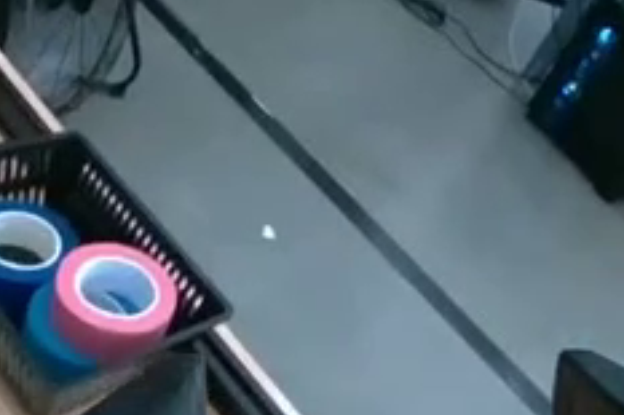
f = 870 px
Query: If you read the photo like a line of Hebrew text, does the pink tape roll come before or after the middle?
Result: after
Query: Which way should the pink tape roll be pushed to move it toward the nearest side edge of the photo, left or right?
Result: left
